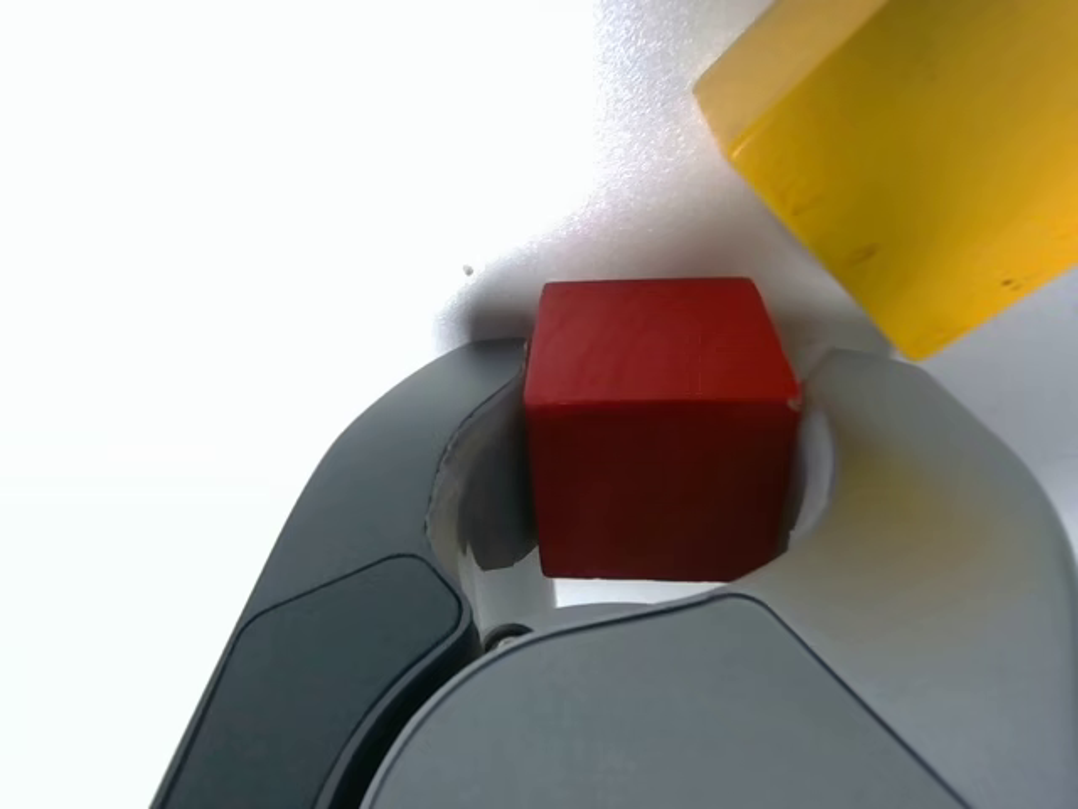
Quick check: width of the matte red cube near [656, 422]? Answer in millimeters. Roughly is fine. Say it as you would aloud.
forty millimetres
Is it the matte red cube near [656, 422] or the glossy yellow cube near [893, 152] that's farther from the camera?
the matte red cube
